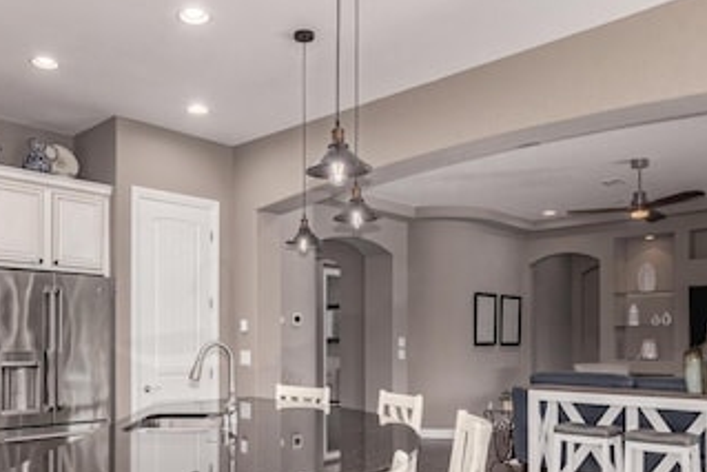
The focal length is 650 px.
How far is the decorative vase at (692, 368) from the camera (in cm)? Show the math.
Edge pixels: (693, 347), (693, 393)
Real size ≈ 34.2 cm
Apparent size = 393 − 347 = 46 px
Depth = focal length × real size / apparent size = 650 × 34.2 / 46 = 483.3 cm
